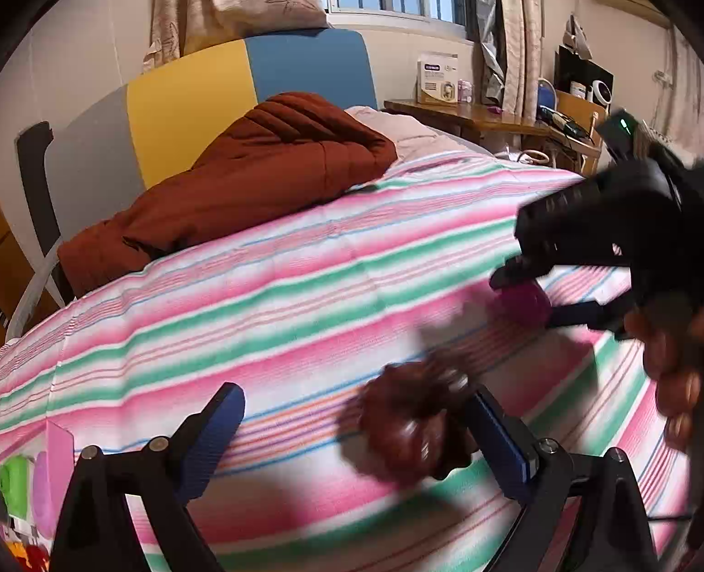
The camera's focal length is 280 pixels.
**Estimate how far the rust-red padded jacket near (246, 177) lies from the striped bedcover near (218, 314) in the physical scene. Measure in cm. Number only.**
17.1

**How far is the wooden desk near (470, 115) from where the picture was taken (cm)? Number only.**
78.1

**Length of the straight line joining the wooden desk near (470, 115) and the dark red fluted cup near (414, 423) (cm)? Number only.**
101.5

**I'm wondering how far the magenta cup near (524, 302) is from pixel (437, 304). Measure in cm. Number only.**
6.9

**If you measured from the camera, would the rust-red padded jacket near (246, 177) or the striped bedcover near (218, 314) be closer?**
striped bedcover

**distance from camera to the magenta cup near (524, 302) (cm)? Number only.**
17.7

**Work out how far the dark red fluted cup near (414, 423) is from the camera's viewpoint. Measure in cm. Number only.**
10.7

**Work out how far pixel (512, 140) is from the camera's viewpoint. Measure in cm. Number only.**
85.3

